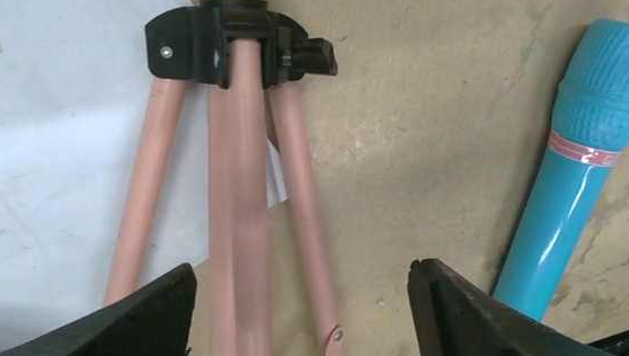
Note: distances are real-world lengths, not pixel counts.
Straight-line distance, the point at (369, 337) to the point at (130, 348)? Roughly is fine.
~23 cm
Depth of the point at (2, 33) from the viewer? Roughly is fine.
~19 cm
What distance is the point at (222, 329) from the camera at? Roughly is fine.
~17 cm
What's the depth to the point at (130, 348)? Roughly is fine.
~10 cm
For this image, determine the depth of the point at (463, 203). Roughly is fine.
~28 cm
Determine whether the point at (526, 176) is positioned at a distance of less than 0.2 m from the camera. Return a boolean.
false
